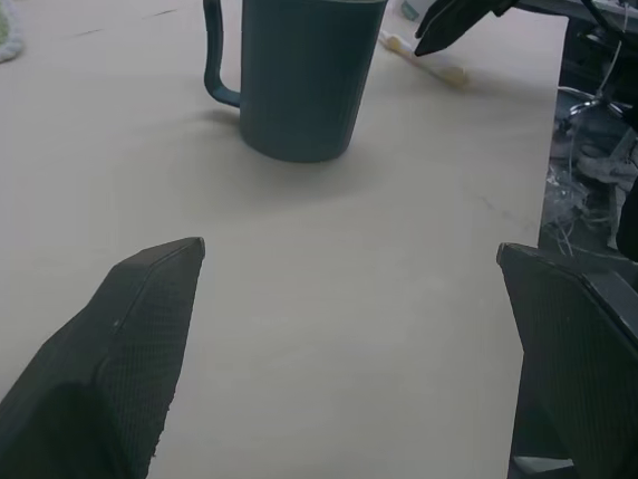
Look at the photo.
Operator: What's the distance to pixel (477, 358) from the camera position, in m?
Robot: 0.171 m, roughly.
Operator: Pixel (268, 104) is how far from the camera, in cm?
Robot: Approximately 23.5 cm.
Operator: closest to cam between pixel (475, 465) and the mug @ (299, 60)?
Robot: That would be pixel (475, 465).
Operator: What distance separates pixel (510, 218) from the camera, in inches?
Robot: 9.7 in.
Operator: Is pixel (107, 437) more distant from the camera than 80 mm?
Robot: No.
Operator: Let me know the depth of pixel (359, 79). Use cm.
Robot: Its depth is about 23.7 cm.
